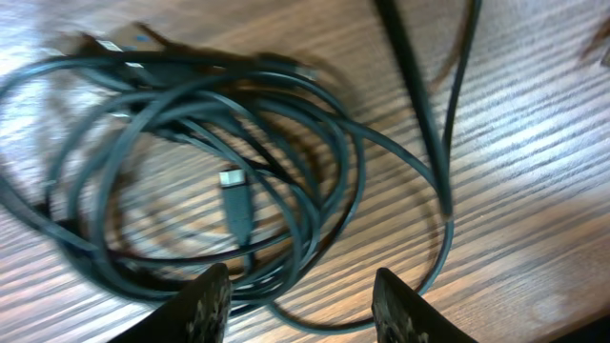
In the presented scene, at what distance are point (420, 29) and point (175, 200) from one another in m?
0.12

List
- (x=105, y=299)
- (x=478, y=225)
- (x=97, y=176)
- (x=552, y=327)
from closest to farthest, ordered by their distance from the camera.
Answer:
(x=97, y=176) < (x=105, y=299) < (x=478, y=225) < (x=552, y=327)

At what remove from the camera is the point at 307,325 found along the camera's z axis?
171 millimetres

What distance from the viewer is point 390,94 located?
0.422 ft

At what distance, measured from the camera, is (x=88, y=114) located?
10.9cm

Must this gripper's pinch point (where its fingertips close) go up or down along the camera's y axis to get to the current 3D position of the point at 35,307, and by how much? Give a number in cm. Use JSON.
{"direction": "down", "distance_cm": 2.5}

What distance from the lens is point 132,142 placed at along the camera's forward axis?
0.368ft

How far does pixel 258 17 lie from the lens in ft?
0.35

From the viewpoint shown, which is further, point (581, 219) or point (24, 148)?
point (581, 219)

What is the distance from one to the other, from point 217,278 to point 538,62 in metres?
0.16

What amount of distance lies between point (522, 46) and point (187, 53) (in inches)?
5.44

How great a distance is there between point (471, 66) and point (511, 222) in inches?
3.75

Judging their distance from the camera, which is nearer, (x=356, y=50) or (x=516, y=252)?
(x=356, y=50)

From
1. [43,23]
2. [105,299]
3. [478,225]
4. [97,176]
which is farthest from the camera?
[478,225]

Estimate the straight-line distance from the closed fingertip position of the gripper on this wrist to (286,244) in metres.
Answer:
0.05

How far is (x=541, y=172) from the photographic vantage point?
16.2 cm

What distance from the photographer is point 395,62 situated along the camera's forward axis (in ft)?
0.41

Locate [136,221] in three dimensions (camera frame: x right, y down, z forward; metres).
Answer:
(-0.070, 0.020, 0.128)

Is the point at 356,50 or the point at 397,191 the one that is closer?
the point at 356,50

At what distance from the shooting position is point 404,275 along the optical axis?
171 millimetres

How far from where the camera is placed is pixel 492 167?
0.506 feet

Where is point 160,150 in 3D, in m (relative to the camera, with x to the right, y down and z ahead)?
(-0.056, -0.009, 0.119)

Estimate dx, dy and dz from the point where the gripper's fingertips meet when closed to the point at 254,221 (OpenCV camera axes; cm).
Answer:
(-2.2, -1.2, 4.4)

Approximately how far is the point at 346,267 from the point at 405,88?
92 millimetres

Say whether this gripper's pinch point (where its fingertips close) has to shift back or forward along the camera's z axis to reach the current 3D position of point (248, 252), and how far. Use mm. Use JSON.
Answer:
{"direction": "forward", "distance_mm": 44}

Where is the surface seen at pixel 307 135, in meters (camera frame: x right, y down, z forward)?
(0.001, -0.015, 0.128)

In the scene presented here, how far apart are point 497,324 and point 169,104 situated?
0.24 m
